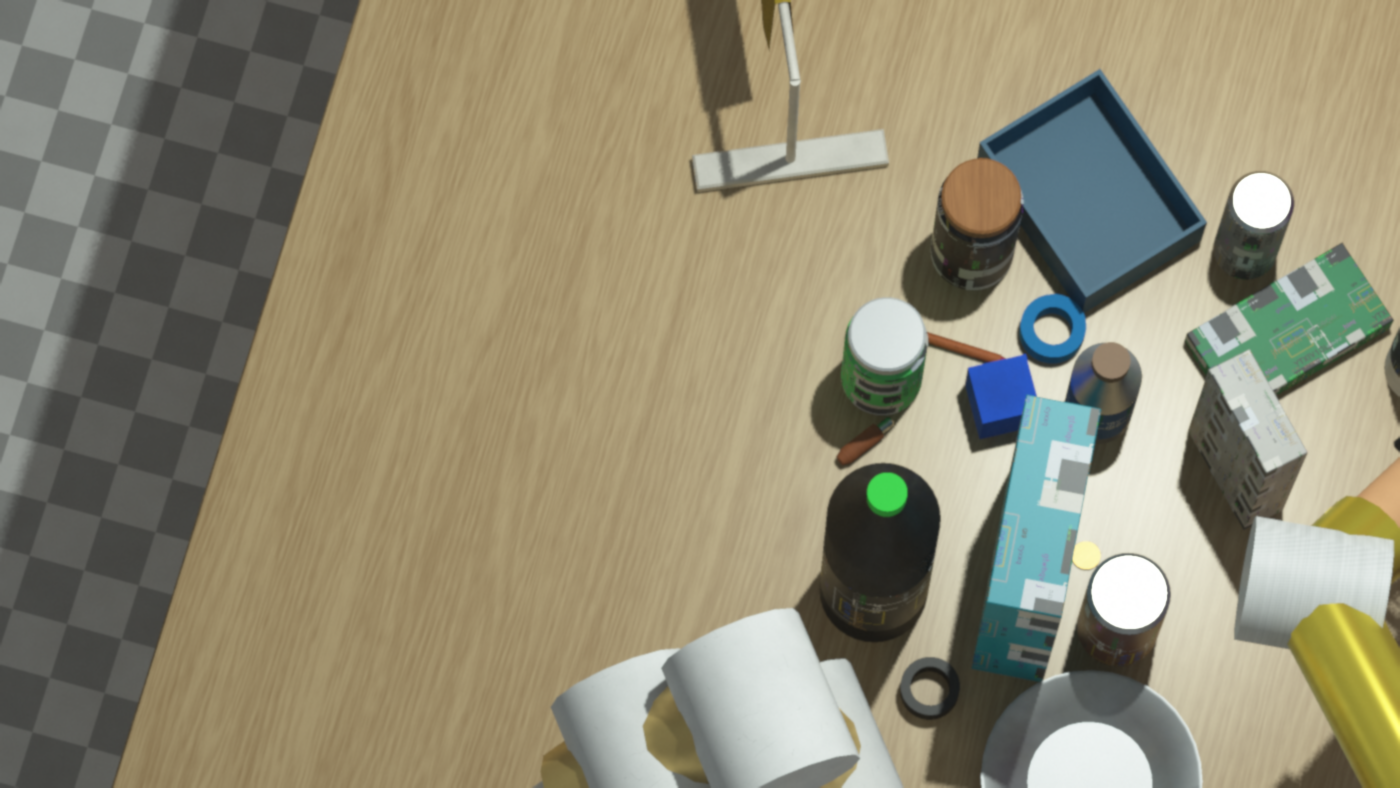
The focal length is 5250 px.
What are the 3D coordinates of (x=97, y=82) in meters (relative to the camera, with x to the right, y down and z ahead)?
(-0.589, -0.304, 5.127)

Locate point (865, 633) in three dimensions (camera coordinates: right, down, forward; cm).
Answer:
(13.3, 19.2, 420.7)

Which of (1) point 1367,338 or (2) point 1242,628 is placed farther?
(1) point 1367,338

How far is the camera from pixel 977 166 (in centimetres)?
418.4

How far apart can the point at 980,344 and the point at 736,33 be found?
1.102 ft

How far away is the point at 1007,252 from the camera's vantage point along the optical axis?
4.244 m

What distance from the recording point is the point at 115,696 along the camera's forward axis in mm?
4961

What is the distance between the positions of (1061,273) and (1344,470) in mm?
281

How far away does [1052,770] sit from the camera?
420.3 cm

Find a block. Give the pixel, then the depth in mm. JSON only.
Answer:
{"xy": [999, 394], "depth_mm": 4241}

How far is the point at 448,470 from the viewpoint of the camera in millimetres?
4274

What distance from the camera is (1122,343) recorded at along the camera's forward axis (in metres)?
4.304

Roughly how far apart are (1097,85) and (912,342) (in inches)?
12.44

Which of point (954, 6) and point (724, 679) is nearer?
point (724, 679)

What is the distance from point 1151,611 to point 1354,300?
13.78 inches

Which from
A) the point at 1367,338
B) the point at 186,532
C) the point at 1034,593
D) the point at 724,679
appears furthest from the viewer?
the point at 186,532

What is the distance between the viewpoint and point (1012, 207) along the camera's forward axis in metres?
4.175

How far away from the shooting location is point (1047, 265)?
4.322 m
